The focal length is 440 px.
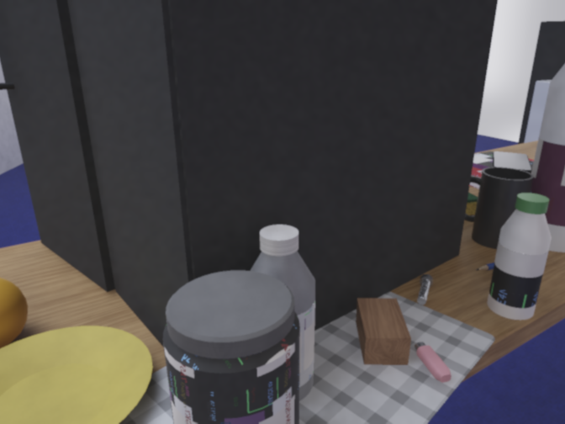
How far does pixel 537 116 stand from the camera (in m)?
2.120

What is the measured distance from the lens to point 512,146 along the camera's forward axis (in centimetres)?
125.9

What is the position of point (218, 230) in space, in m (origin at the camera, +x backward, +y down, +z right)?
(-0.351, 0.015, -0.050)

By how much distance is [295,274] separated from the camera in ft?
1.112

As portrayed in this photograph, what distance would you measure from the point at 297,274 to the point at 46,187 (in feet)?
1.322

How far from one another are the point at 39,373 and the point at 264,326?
0.268 metres

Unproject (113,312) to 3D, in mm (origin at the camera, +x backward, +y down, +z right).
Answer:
(-502, 112, -187)

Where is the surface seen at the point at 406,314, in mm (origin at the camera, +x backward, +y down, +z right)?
(-488, 114, 139)

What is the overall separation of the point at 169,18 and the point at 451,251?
47.6cm

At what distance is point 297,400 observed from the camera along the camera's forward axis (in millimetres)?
295

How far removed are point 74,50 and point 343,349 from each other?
15.50 inches

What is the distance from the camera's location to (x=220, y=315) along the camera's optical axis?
0.265 meters

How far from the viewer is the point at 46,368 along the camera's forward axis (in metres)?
0.413

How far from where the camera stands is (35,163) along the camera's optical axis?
23.11 inches

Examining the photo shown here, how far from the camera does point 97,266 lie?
53.3 centimetres

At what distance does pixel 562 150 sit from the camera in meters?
0.584
